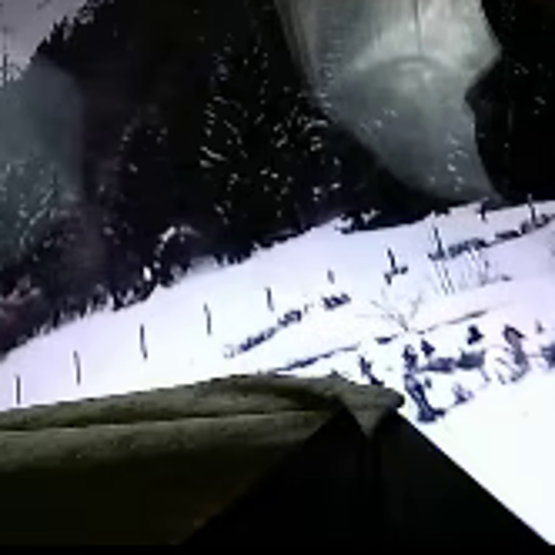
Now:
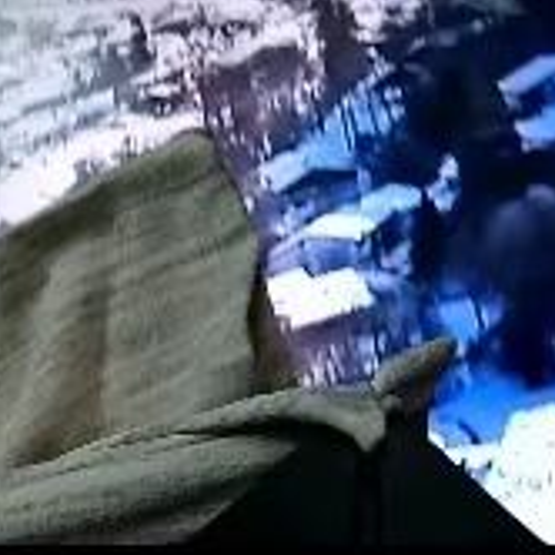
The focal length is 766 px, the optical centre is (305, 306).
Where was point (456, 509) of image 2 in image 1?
on the gripper
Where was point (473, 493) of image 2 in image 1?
on the gripper
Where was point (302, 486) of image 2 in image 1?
on the gripper
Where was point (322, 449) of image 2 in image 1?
on the gripper
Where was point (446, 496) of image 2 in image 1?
on the gripper
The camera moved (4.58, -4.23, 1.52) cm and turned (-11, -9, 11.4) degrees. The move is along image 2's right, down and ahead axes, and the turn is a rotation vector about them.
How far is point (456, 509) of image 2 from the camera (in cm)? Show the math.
Same point in image 1: it moves with the camera, so can't triangulate
Depth by eye ≈ 11.2 cm
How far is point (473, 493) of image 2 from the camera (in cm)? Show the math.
Same point in image 1: it moves with the camera, so can't triangulate
Depth by eye ≈ 11.9 cm
